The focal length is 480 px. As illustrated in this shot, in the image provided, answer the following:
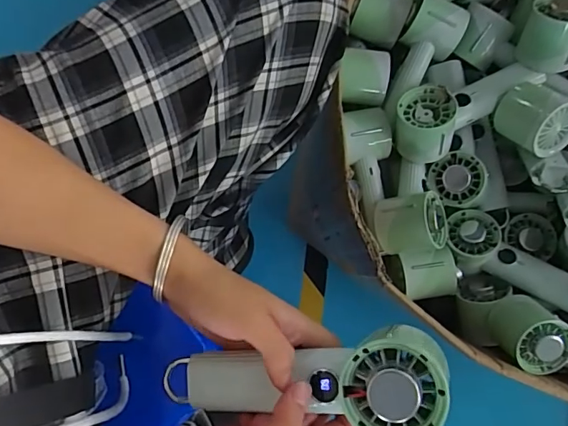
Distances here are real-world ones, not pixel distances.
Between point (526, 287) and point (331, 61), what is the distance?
1.106 feet

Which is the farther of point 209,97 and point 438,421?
point 209,97

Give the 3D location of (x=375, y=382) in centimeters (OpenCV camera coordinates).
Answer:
(5.5, 10.1, 28.2)

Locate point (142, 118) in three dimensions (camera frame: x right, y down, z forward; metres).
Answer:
(-0.104, -0.069, 0.348)

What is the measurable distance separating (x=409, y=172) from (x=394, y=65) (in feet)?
0.456

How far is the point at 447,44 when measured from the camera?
550 mm

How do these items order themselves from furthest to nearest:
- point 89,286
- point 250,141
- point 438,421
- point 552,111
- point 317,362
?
point 552,111 > point 250,141 > point 89,286 > point 317,362 > point 438,421

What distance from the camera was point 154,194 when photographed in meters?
0.367

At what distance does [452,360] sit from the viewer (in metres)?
1.175

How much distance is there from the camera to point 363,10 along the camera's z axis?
0.574 m

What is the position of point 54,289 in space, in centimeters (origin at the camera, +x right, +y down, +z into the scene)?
(-15.8, 5.3, 32.8)

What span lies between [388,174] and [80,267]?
0.370 meters

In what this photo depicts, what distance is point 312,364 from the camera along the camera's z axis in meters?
0.314

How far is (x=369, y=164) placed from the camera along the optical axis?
558mm

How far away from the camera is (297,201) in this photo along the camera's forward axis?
2.375ft

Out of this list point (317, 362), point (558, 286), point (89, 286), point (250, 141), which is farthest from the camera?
point (558, 286)

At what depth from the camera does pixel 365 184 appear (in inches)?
21.96

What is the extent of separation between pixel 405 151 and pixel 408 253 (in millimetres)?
117

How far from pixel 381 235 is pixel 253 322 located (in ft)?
0.895

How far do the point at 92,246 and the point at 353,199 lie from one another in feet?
0.847

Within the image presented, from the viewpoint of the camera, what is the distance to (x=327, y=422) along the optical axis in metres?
0.327

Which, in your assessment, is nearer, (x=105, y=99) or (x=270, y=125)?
(x=105, y=99)

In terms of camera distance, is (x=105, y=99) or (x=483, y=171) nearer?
(x=105, y=99)
